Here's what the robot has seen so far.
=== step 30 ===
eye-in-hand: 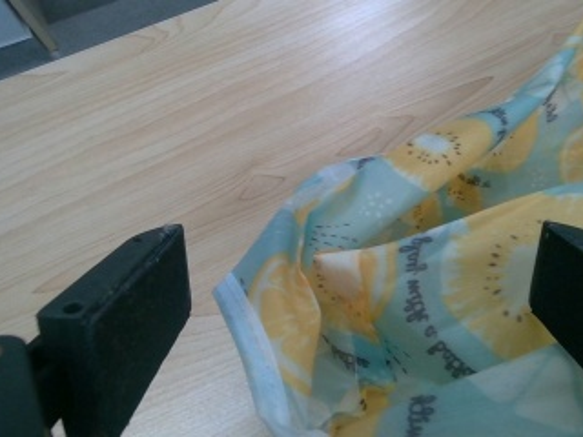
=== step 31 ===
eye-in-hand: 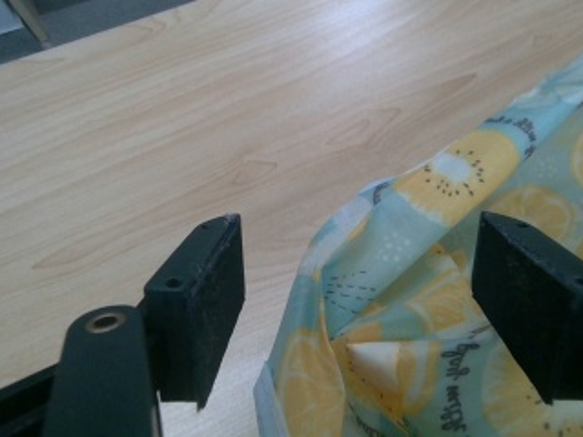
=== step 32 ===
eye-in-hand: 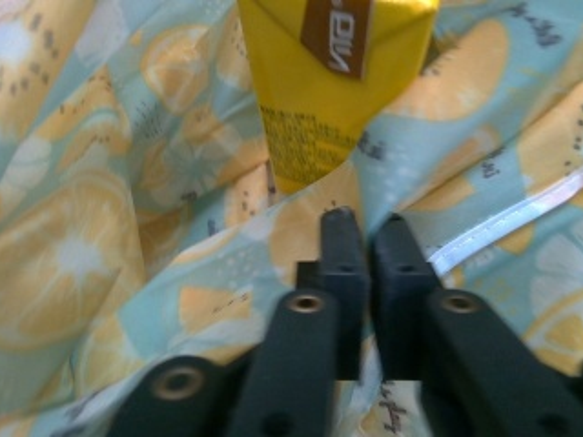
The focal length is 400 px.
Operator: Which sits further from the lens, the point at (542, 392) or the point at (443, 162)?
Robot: The point at (443, 162).
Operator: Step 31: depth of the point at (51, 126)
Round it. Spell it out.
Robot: Twenty-nine centimetres.
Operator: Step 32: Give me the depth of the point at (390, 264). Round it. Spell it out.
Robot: Eight centimetres.
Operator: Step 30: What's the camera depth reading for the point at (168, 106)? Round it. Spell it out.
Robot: Twenty-nine centimetres.
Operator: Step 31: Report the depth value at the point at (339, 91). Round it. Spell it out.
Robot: Twenty-nine centimetres.
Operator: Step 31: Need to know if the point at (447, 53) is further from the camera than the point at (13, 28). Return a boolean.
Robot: False
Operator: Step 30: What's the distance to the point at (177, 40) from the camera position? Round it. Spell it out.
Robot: Thirty-two centimetres.
